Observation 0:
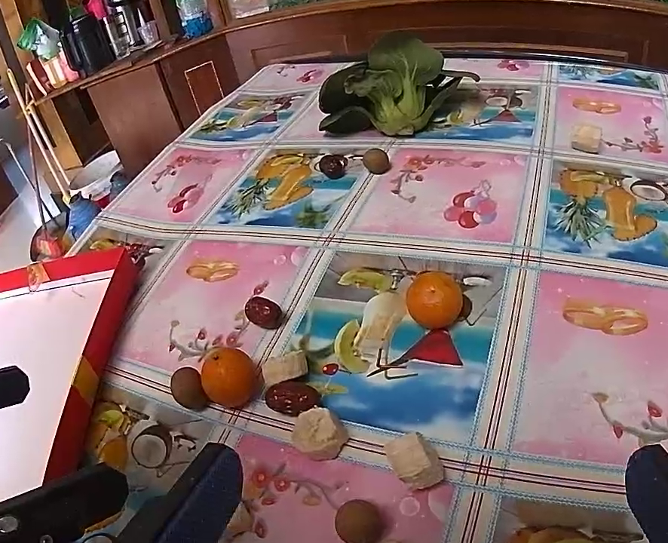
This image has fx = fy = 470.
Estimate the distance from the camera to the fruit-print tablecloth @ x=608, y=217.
~30.3 centimetres.

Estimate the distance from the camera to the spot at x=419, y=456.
~19.1 centimetres.

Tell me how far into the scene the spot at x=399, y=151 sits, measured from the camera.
~43.0 centimetres.

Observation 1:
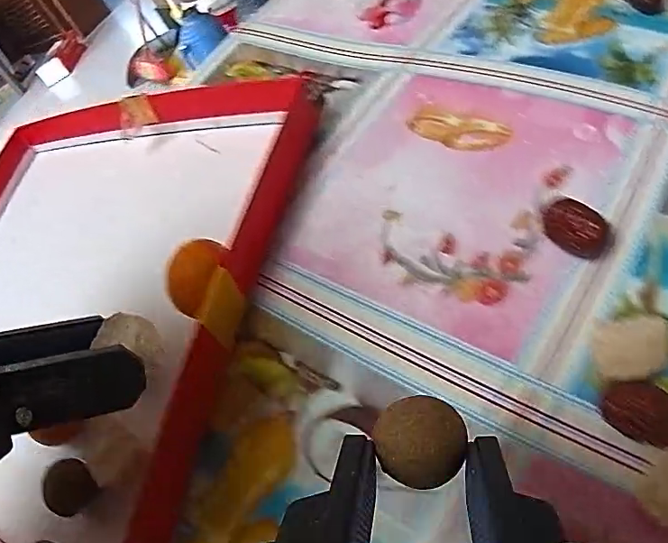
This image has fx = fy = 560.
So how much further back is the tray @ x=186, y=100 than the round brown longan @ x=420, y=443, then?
~19.6 centimetres.

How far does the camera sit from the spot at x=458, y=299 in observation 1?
~20.2 centimetres.

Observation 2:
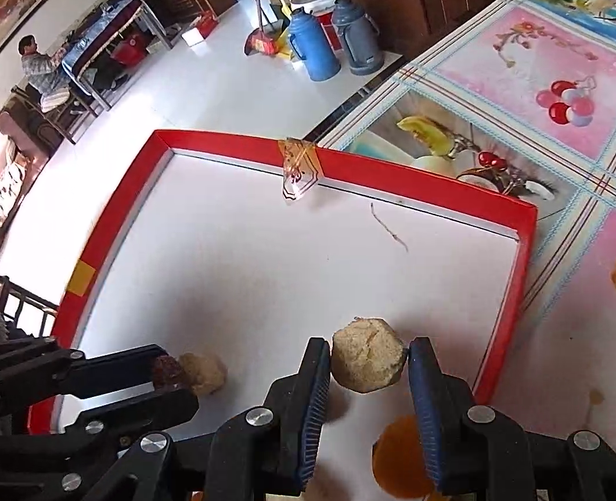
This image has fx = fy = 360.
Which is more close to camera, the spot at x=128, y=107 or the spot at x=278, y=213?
The spot at x=278, y=213.

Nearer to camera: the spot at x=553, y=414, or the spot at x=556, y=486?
The spot at x=556, y=486.

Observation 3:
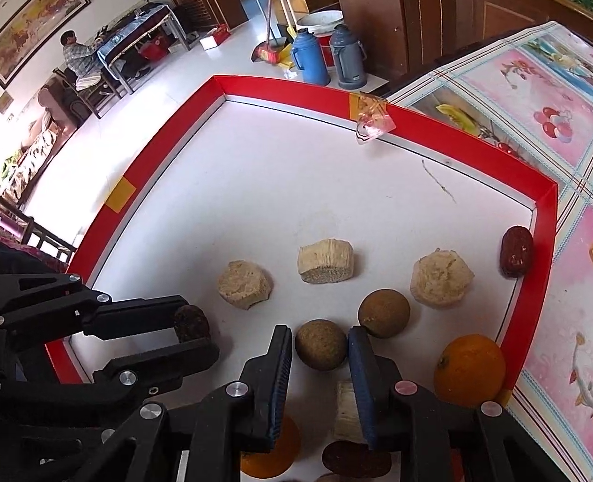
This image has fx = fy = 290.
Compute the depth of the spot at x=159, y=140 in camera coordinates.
~20.0 centimetres.

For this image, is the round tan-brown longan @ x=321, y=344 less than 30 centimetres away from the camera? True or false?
True.

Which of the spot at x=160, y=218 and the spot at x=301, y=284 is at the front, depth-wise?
The spot at x=301, y=284.

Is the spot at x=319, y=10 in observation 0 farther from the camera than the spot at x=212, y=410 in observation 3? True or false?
True.

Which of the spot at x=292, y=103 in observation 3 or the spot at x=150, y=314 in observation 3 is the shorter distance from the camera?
The spot at x=150, y=314 in observation 3.

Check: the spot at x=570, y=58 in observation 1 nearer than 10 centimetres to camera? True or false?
False.

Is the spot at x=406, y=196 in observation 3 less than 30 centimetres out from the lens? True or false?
True.

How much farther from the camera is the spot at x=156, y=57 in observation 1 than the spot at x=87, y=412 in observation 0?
185.6 centimetres.

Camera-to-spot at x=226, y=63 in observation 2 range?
~214.6 centimetres.

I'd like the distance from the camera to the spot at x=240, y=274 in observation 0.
~35.3 centimetres.

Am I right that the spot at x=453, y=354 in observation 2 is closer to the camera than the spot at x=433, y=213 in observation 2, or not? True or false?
True.

